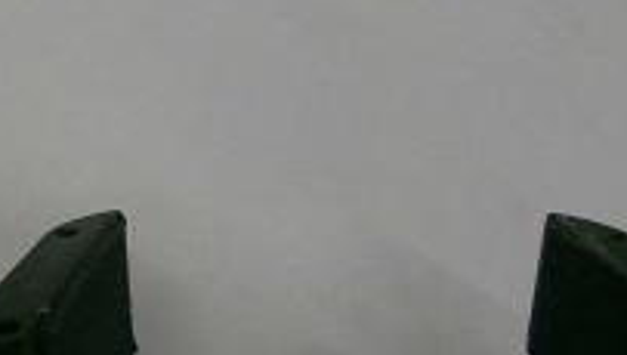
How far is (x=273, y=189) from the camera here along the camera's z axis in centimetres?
13.0

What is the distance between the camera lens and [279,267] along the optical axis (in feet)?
0.393

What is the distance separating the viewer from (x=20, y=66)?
127 mm

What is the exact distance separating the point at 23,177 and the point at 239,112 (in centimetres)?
4.6

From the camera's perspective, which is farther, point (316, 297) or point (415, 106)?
point (415, 106)

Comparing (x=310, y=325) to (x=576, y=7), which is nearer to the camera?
(x=310, y=325)

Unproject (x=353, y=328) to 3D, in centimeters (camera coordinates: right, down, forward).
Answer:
(0.7, 2.7, 11.7)

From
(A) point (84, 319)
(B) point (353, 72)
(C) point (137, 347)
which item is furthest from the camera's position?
(B) point (353, 72)

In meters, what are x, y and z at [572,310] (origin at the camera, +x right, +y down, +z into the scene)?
(0.033, 0.017, 0.087)

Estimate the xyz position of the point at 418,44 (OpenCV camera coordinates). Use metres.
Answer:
(0.026, -0.033, 0.176)

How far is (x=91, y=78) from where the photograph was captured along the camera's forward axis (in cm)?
13.1

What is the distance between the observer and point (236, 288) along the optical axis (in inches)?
4.49

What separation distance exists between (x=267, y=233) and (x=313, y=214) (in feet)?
0.037

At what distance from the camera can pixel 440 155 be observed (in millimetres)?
153

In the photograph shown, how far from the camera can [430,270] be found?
0.132 meters

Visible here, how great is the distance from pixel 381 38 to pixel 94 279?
116mm

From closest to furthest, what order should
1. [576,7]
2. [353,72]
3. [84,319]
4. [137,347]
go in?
[84,319], [137,347], [353,72], [576,7]

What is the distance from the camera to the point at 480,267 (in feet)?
0.449

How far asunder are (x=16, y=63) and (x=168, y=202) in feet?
0.134

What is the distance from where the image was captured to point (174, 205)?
12.0 centimetres

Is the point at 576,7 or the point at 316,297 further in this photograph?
the point at 576,7

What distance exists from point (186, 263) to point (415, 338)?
0.043 m
